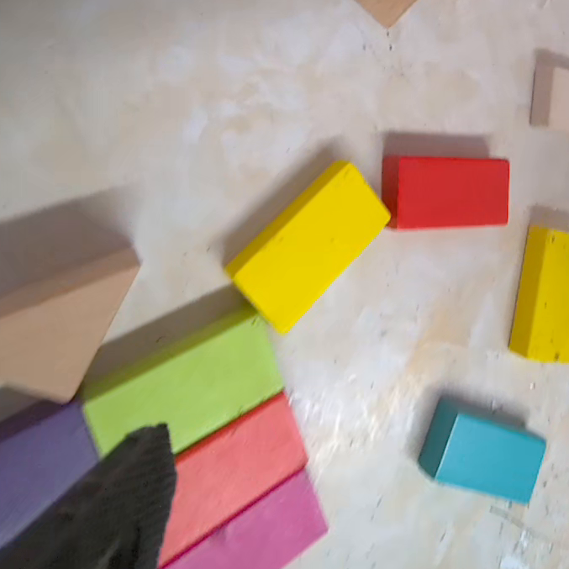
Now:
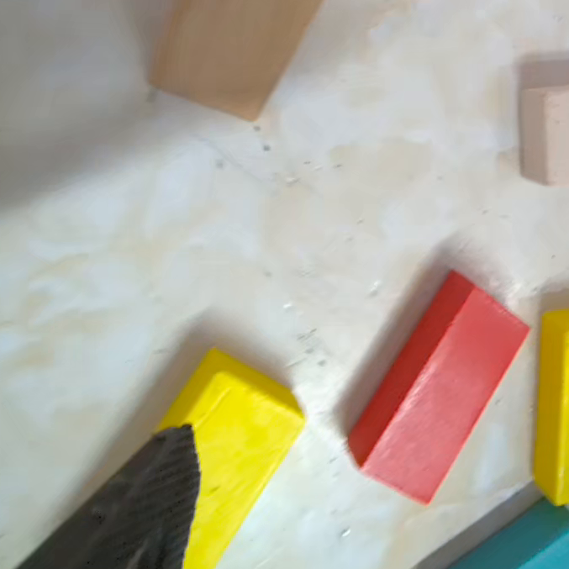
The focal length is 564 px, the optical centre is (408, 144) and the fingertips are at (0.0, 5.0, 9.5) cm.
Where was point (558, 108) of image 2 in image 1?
[560, 76]
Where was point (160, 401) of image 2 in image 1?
[299, 183]
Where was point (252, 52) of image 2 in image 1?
out of view
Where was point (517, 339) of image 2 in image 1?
[512, 227]
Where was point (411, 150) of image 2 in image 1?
[468, 82]
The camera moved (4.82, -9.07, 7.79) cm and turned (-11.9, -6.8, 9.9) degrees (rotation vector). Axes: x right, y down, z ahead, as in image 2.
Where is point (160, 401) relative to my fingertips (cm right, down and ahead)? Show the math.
Match in image 1: (299, 183)
Lens distortion: small
Corrected for the turn = (299, 183) rotated by (11.9, 6.8, -9.9) degrees = (365, 78)
Disparity in y = 78 - 401 = -323 px
Pixels from centre = 78 - 144 = -66 px
Depth = (focal length * move down - pixels from centre * move ahead) / disparity = (564 * (-9.07) - (-66) * 7.79) / (-323) = (-5115.48 - (-514.14)) / (-323) = -4601.34 / (-323) = 14.2 cm
Right of the camera: about -6.3 cm
Down from the camera: about 6.1 cm
From the fingertips = (right, down, depth) - fingertips = (-6.3, 6.1, 14.2) - (0.0, 5.0, 9.5) = (-6.3, 1.1, 4.7) cm
Between the fingers? no
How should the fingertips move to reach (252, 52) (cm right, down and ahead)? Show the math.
Match in image 1: out of view, so can't triangulate
Estimated depth: about 13.4 cm
Right of the camera = (x - centre x) * depth / focal length = (252 - 408) * 13.4 / 564 = -3.7 cm
Down from the camera = (y - centre y) * depth / focal length = (52 - 144) * 13.4 / 564 = -2.2 cm
From the fingertips = (right, down, depth) - fingertips = (-3.7, -2.2, 13.4) - (0.0, 5.0, 9.5) = (-3.7, -7.2, 3.9) cm
Between the fingers? no
